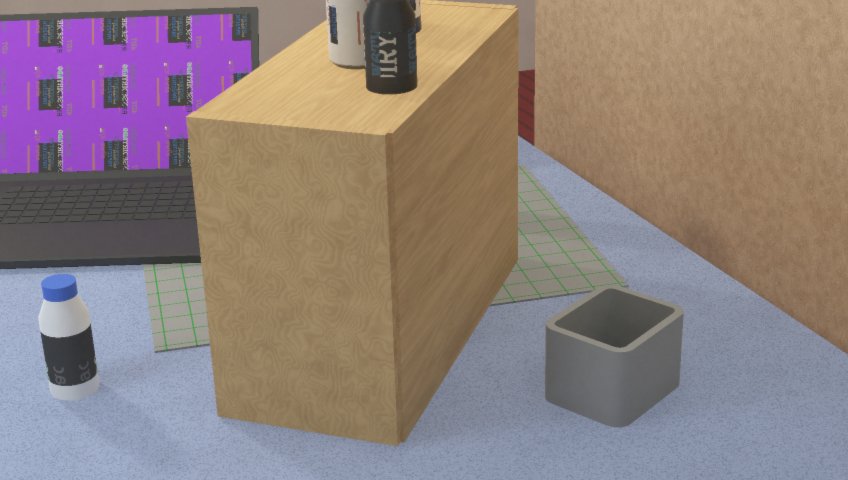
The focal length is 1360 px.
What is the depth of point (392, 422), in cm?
113.2
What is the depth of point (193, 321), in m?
1.354
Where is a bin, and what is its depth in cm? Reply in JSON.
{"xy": [606, 369], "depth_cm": 114.4}
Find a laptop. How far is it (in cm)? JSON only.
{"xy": [109, 130], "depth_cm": 168.4}
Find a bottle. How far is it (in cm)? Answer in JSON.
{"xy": [67, 340], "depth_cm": 120.2}
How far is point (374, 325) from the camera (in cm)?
109.8
